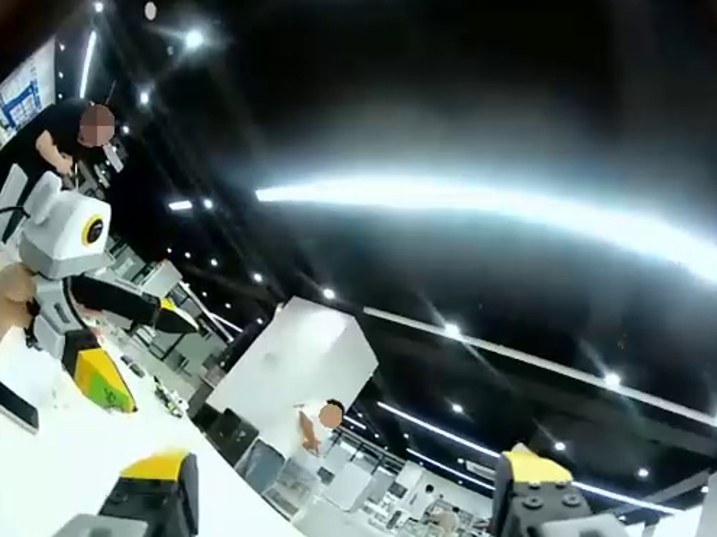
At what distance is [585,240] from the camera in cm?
182.1

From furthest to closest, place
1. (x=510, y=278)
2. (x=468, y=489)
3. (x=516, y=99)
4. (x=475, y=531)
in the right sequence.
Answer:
(x=468, y=489)
(x=475, y=531)
(x=510, y=278)
(x=516, y=99)

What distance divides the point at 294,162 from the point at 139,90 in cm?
311.0

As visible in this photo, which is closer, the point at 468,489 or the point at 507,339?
the point at 507,339

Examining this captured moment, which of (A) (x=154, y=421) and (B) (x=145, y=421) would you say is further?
(A) (x=154, y=421)

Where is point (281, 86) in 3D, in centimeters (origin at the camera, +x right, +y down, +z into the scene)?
(-64.1, -164.2, 229.1)

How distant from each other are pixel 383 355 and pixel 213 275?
344.3 cm

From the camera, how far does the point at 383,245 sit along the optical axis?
3010 mm

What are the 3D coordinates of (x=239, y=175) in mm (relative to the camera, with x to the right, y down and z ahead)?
(-1382, -1137, 3317)

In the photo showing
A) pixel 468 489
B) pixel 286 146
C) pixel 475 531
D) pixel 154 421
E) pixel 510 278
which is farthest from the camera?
pixel 468 489

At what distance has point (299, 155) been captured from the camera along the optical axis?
2.727 meters

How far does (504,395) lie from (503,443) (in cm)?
141.5

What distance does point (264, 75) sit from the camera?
228.3 centimetres

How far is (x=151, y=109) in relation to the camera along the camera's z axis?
10.622ft

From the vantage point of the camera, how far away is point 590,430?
2728mm

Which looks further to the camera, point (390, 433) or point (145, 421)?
point (390, 433)

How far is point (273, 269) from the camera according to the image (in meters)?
4.223

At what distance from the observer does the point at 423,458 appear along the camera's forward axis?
17.689 feet

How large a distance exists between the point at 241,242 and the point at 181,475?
440.7cm

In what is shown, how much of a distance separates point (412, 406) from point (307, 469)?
2.796 meters

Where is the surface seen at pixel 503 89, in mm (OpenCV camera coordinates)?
(899, -1147, 1504)

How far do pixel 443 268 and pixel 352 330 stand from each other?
54.32 inches

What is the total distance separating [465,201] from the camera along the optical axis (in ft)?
6.106
